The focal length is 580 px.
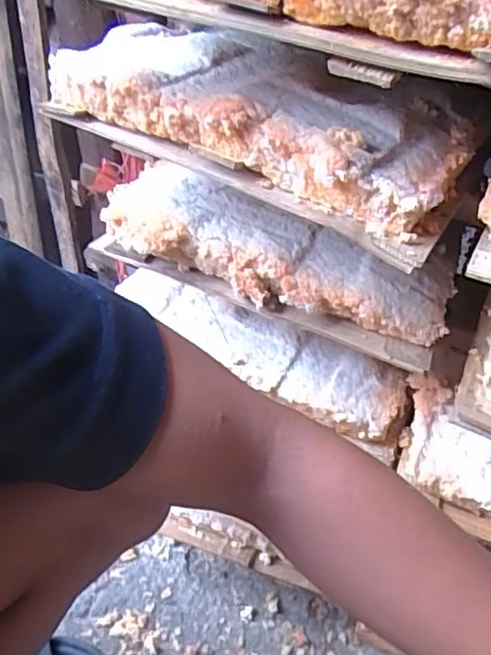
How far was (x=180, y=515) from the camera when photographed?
0.564m

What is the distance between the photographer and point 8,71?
0.417m

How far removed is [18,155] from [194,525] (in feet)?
1.178

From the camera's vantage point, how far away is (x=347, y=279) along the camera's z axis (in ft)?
1.116

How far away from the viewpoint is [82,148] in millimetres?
452

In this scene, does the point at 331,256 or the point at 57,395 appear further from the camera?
the point at 331,256

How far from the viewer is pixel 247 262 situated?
1.122ft

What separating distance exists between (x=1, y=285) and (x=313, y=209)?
0.473 feet

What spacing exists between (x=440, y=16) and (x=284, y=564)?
48.1 cm

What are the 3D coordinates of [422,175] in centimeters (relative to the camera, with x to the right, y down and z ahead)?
(8.3, -7.1, 26.6)

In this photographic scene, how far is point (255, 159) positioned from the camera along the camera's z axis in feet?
0.912

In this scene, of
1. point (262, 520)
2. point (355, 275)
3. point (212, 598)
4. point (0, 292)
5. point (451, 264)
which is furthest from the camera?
point (212, 598)

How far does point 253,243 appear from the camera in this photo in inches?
13.63

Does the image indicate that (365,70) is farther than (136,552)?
No

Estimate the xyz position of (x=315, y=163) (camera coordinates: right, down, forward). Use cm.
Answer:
(3.1, -7.4, 25.9)

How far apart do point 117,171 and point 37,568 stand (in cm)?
27.7

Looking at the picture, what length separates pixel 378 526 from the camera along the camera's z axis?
23.5 cm

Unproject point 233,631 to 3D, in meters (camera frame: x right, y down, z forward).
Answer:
(-0.011, 0.302, 0.584)

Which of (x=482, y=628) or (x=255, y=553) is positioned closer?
(x=482, y=628)

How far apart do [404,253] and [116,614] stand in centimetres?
49.7

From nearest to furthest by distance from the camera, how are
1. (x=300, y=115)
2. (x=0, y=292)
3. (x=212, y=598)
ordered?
(x=0, y=292) → (x=300, y=115) → (x=212, y=598)

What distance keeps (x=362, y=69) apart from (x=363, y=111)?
7.0cm

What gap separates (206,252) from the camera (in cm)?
34.8
